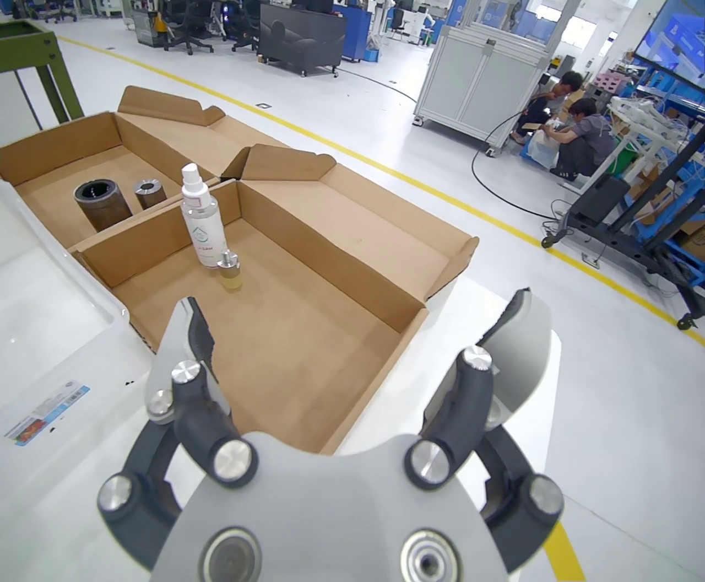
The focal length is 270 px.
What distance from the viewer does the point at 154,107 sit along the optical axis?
522 mm

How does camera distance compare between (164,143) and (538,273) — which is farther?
(538,273)

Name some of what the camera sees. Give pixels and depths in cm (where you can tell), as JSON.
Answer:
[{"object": "small brass-coloured fitting", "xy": [231, 271], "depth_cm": 32.7}, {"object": "clear plastic bin", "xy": [50, 309]}, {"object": "dark metal cylinder", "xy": [103, 205], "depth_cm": 32.4}, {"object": "smaller metal cylinder", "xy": [150, 193], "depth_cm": 36.9}, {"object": "white spray bottle", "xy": [201, 219], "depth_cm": 30.4}]

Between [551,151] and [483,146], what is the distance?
60.0 centimetres

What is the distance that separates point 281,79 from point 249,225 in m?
3.385

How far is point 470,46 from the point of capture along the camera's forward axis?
2.128 m

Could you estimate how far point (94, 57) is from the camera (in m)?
2.606

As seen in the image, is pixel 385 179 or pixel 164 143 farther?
pixel 385 179

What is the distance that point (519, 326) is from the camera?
84 mm

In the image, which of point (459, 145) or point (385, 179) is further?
point (459, 145)

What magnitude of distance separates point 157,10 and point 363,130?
10.524 feet

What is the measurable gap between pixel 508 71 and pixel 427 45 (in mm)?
5809

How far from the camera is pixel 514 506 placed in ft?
0.198

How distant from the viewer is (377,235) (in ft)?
1.402

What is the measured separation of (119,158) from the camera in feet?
1.589

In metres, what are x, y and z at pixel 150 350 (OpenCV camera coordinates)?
(-0.182, 0.066, 0.240)

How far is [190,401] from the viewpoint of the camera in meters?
0.074

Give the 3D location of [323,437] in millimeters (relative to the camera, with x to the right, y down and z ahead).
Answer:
(-22, 156, 258)
